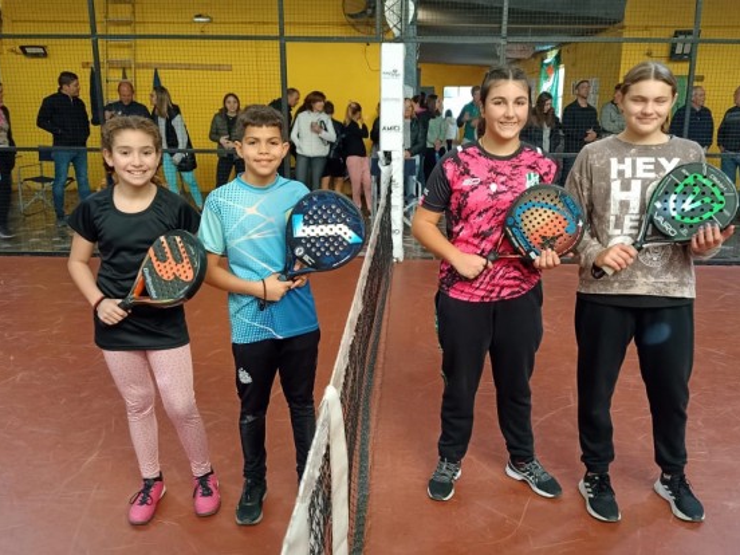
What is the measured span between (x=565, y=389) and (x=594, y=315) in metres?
1.51

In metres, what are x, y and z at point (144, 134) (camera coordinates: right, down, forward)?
(-0.79, -0.50, 2.44)

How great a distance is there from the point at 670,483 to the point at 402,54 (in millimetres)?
4901

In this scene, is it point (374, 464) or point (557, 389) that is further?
point (557, 389)

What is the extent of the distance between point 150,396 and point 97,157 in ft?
31.4

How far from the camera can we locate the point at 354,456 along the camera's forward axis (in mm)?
2985

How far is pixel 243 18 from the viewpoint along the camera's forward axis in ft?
37.7

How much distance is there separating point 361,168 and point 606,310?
7.34 metres

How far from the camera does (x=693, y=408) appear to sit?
370 cm

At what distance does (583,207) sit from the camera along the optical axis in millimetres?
2534

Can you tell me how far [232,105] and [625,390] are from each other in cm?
675

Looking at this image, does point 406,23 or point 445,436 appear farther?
point 406,23

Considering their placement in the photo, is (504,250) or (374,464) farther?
(374,464)

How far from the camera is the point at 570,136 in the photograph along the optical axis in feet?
28.5

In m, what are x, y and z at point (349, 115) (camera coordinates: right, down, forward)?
(-0.29, -2.27, 9.64)

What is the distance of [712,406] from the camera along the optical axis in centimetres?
372

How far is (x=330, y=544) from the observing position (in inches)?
77.1

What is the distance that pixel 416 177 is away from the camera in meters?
9.94

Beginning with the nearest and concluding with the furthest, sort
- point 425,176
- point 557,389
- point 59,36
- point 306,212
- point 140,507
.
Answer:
point 306,212 < point 140,507 < point 557,389 < point 59,36 < point 425,176

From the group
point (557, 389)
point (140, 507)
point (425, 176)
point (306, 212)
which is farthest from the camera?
point (425, 176)

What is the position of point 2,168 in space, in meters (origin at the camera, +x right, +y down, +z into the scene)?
(-4.42, -1.32, 8.41)

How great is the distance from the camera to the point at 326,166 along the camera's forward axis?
961cm

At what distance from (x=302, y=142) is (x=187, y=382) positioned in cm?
658
